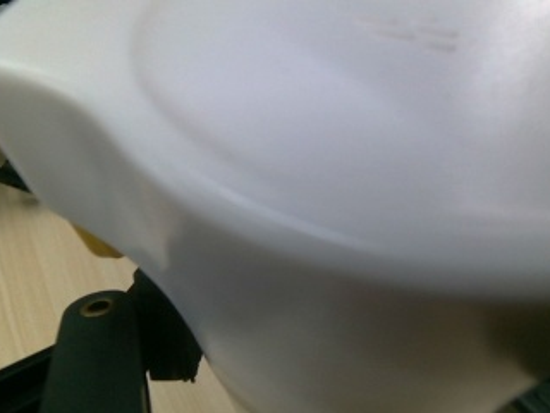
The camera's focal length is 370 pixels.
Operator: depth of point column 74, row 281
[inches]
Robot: 10.3 inches
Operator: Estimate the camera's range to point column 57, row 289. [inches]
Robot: 10.1 inches
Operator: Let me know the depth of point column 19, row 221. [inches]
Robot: 11.7 inches
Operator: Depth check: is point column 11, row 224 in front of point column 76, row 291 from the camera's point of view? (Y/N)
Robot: N
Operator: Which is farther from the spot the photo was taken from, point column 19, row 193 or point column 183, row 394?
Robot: Point column 19, row 193
